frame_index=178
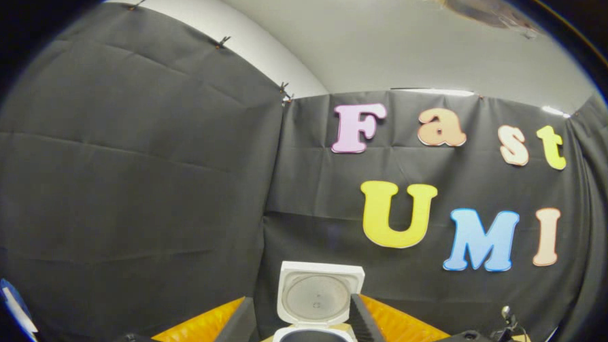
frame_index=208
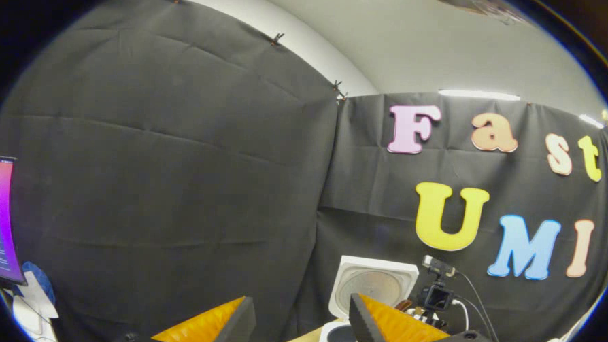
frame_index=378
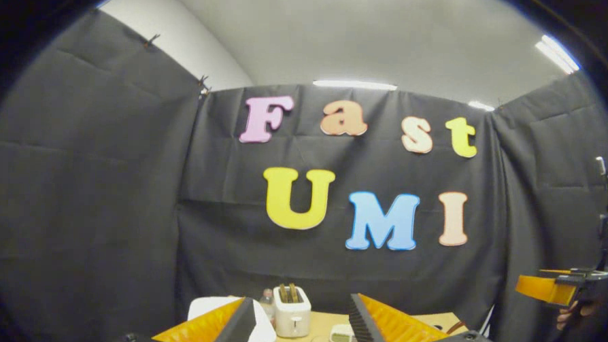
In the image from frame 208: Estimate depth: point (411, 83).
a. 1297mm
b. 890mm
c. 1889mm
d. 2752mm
d. 2752mm
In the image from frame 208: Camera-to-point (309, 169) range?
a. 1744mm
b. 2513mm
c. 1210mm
c. 1210mm
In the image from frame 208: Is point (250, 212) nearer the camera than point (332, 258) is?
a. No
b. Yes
b. Yes
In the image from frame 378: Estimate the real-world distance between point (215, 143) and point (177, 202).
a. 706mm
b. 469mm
b. 469mm
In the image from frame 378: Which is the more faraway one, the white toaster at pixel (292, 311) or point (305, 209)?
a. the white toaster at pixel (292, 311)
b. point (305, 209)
b. point (305, 209)
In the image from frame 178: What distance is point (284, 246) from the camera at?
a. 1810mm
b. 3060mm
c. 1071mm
c. 1071mm
